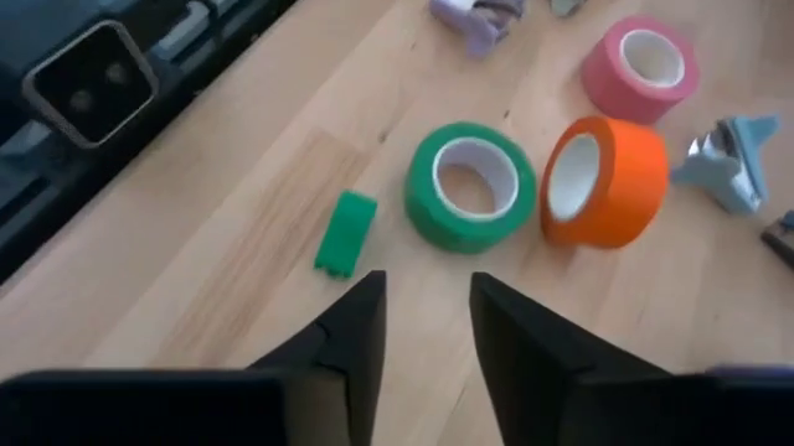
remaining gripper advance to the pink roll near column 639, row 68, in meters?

0.172m.

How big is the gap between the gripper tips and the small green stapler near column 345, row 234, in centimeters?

7.8cm.

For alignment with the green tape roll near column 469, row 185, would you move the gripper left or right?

Right.

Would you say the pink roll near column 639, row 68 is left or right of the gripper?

Right.

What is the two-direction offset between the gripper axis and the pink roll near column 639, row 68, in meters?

Right 0.141m / up 0.059m.

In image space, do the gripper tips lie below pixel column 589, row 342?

No.

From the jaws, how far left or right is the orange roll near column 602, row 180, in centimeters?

Right 7.5cm.

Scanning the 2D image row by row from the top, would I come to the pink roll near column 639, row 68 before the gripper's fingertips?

Yes.

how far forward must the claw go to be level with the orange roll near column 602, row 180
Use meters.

0.067m.

